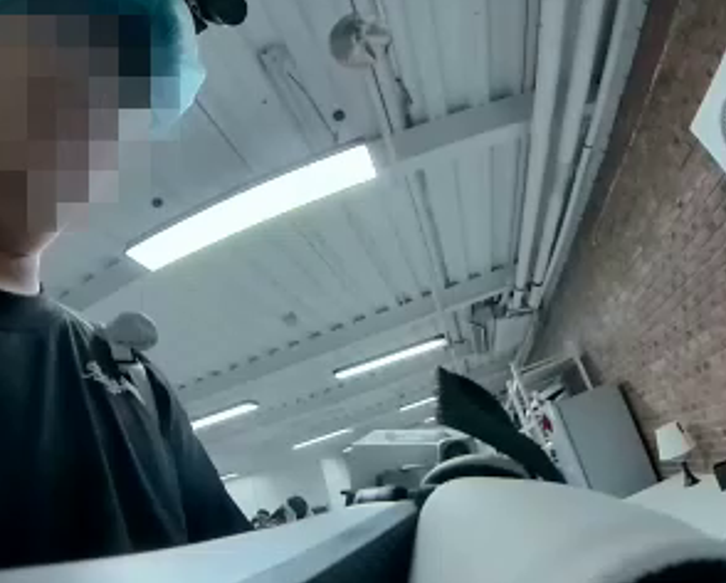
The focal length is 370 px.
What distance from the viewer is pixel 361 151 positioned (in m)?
1.491

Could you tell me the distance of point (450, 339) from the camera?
146.01 inches

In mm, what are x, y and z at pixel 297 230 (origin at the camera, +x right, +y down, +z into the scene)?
(-425, -390, 2446)

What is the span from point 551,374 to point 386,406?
1949 millimetres

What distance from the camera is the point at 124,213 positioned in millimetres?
1979

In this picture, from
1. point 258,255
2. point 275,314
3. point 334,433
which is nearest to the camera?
point 258,255

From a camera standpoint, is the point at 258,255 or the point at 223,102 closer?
the point at 223,102

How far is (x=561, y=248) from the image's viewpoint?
2.497 meters

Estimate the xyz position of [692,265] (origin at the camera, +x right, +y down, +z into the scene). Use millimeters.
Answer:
(1434, -145, 1254)

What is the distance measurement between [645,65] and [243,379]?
406.8cm

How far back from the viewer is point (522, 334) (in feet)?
12.439

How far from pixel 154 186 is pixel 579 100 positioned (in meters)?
2.092

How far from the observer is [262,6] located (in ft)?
4.154

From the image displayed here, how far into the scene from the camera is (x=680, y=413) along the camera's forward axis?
157.8 cm

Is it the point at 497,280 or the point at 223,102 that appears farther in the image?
the point at 497,280

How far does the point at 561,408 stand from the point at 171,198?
281.8 centimetres

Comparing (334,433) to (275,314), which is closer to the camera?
(275,314)

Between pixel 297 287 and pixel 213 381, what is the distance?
5.743 ft

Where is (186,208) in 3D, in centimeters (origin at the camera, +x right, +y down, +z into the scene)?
(-99.5, -46.5, 206.6)

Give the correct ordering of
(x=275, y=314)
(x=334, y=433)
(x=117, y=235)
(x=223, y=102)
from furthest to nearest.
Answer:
(x=334, y=433) > (x=275, y=314) > (x=117, y=235) > (x=223, y=102)

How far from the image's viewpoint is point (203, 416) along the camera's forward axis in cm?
403.7

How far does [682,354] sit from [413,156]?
174.0 centimetres

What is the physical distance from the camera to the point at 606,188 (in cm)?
183.1
